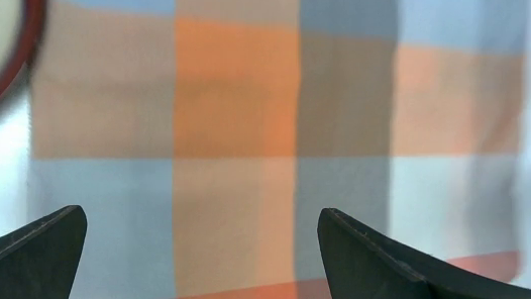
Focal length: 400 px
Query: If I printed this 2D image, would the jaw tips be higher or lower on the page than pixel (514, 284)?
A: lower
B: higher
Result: B
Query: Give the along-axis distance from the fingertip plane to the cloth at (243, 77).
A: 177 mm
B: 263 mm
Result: A
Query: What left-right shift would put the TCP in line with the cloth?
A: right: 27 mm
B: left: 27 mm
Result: A
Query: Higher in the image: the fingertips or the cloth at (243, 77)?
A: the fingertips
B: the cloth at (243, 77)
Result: B
